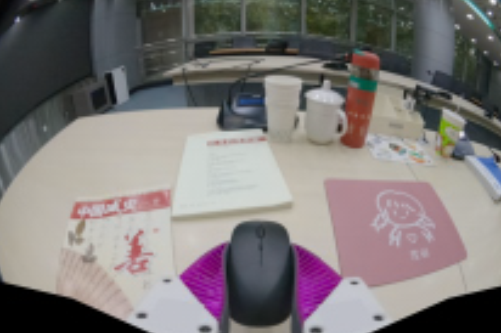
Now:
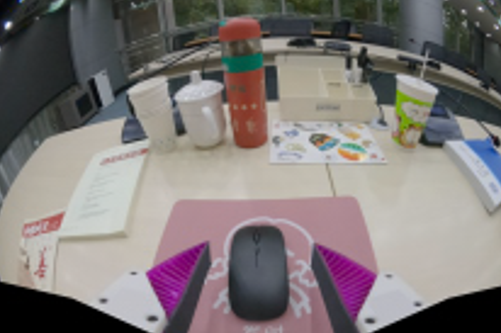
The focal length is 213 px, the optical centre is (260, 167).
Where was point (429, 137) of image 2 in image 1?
[455, 152]
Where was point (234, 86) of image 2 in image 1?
[357, 99]
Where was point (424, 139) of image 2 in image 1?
[453, 153]
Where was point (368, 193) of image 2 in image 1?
[433, 181]
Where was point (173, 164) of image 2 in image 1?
[299, 152]
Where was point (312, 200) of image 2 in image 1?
[410, 182]
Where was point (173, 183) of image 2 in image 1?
[311, 167]
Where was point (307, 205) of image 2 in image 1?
[409, 185]
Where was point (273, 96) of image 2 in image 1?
hidden
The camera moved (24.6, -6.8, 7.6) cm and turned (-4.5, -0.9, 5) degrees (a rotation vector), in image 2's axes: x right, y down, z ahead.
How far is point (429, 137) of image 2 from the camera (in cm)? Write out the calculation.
In image 1: (455, 152)
Lens distortion: too large to triangulate
Estimated depth: about 35.0 cm
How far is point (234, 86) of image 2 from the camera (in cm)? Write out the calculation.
In image 1: (357, 99)
Lens distortion: too large to triangulate
Estimated depth: about 31.7 cm
